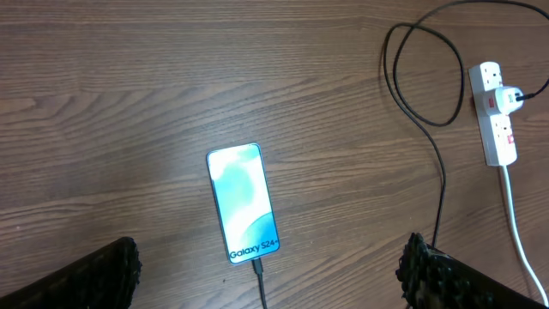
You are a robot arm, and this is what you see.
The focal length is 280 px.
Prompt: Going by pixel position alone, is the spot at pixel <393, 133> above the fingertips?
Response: Yes.

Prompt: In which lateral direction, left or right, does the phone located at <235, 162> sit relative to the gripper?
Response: Left.

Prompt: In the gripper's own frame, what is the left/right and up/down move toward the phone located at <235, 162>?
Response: Left 0.055 metres, then down 0.108 metres.

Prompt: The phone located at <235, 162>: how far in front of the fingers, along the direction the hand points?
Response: Approx. 0.274 metres.

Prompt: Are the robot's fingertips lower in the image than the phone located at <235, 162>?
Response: Yes.

